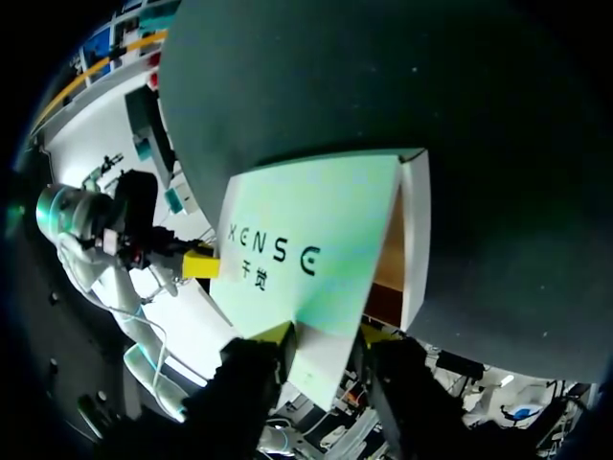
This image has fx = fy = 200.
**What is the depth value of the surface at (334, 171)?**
9.9 cm

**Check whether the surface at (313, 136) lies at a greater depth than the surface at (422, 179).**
yes

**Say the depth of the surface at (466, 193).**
9.5 cm

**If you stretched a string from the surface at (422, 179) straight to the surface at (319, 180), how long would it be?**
5.6 cm

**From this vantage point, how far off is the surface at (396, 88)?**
8.4 cm

